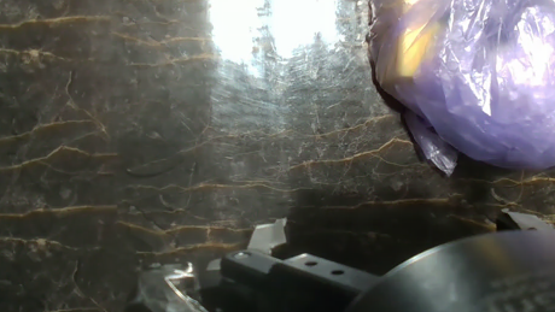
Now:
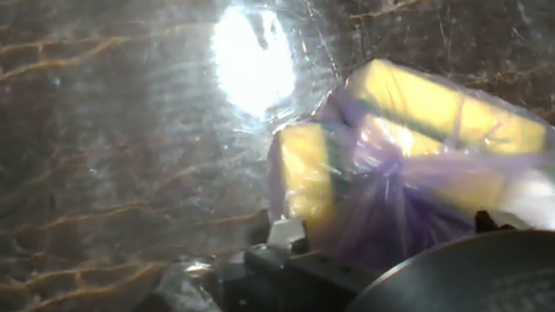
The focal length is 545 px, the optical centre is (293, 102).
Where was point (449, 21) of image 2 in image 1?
out of view
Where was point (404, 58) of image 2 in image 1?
out of view
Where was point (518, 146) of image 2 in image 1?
out of view
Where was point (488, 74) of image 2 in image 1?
out of view
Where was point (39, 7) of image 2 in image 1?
out of view
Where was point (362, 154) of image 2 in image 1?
out of view
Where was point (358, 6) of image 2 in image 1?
out of view
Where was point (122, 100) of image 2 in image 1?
out of view
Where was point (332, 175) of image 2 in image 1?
out of view
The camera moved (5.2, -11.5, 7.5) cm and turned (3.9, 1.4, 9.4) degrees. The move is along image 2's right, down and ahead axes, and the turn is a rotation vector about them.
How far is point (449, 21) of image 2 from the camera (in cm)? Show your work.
Same point in image 1: out of view, so can't triangulate
Depth by eye ≈ 36.3 cm
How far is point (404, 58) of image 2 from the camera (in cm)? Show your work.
Same point in image 1: out of view, so can't triangulate
Depth by eye ≈ 36.1 cm
